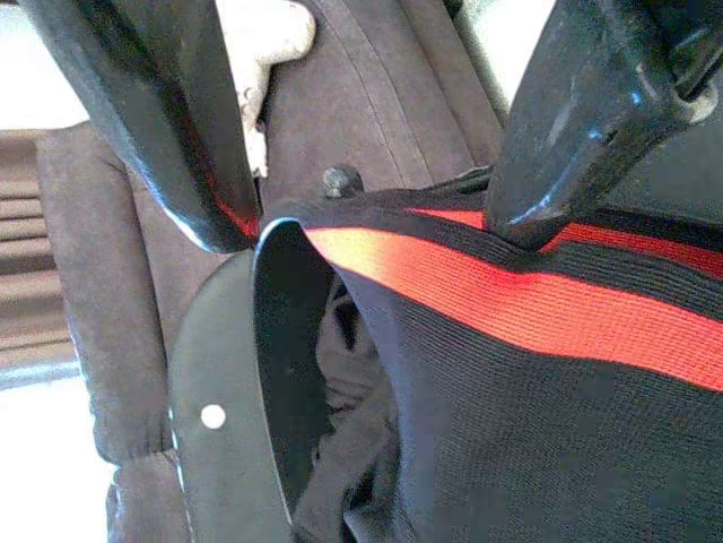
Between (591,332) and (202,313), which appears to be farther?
(202,313)

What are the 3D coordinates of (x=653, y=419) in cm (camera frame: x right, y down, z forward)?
(5.4, 2.6, 8.4)

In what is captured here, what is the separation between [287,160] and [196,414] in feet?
1.47

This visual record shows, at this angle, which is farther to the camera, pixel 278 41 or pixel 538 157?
pixel 278 41

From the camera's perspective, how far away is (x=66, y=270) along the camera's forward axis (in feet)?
2.75

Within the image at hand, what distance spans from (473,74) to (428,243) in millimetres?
704

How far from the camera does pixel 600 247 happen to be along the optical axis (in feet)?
0.27

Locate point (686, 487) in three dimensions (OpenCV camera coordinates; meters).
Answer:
(0.061, 0.040, 0.087)

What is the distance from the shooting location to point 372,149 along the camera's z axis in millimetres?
608

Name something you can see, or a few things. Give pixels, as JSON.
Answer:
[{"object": "red-striped band", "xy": [531, 311]}]

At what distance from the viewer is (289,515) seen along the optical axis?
0.32 meters

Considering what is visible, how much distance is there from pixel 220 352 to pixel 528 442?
0.33m

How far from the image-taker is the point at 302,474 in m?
0.33

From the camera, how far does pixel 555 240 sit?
0.283ft

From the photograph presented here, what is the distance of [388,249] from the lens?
0.11 meters

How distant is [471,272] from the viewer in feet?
0.31

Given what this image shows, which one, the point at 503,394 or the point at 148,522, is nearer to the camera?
the point at 503,394

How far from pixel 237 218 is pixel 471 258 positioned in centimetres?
4.8
